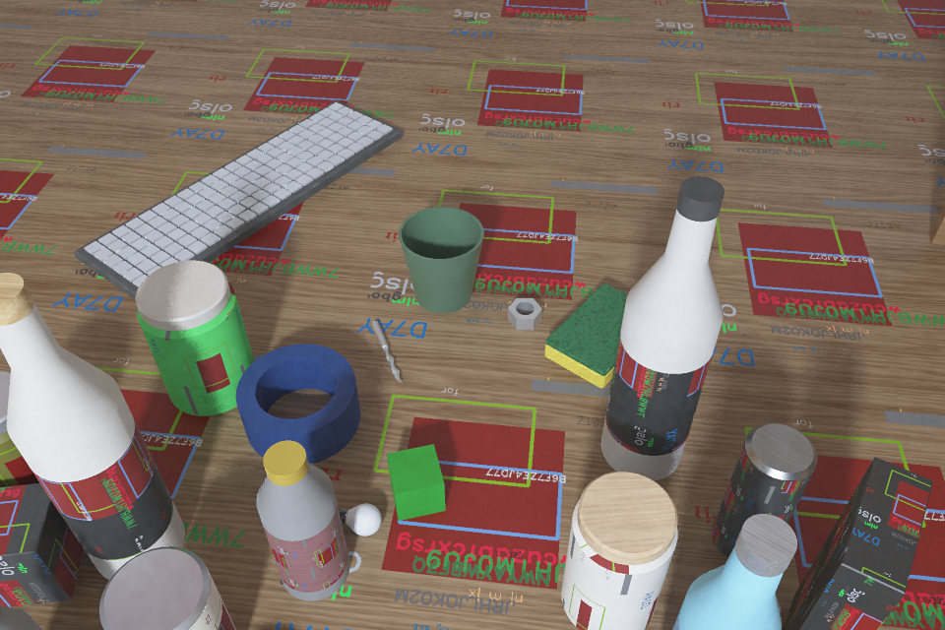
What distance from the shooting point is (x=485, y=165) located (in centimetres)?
111.3

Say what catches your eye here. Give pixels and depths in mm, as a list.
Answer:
- bottle (302, 524): 598 mm

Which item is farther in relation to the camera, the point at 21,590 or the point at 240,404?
the point at 240,404

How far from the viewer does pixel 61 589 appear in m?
0.663

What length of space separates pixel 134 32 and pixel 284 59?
28.5 cm

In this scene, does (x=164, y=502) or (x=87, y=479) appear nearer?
(x=87, y=479)

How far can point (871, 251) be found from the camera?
38.77 inches

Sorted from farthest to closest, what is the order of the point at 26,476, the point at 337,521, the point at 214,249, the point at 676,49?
the point at 676,49, the point at 214,249, the point at 26,476, the point at 337,521

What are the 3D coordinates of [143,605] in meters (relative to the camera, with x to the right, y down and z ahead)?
(-0.223, 0.197, 0.558)

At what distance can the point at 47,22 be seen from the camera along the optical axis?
142.1cm

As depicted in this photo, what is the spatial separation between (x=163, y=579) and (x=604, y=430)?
0.394 meters

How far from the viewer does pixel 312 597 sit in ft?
2.203

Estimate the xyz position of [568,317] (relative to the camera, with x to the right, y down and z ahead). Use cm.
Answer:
(10.2, 0.3, 87.3)

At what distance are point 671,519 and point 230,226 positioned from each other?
2.139 ft

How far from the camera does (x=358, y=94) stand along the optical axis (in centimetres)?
124.7

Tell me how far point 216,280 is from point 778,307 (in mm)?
598

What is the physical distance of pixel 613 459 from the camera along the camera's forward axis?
2.489 ft

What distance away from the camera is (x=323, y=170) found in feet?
3.543
